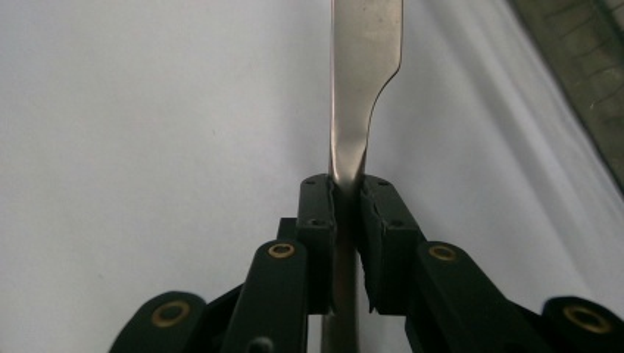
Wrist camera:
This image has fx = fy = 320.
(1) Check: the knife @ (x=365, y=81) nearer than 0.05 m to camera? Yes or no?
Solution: no
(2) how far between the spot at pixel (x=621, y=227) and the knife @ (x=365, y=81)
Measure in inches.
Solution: About 5.0 in.
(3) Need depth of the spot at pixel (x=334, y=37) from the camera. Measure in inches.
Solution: Looks like 3.4 in.
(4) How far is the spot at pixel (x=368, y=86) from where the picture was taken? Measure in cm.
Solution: That's 9.0 cm.
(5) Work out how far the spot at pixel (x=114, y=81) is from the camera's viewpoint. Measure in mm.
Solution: Depth: 138 mm.
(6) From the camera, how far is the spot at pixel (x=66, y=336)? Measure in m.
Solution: 0.131 m.
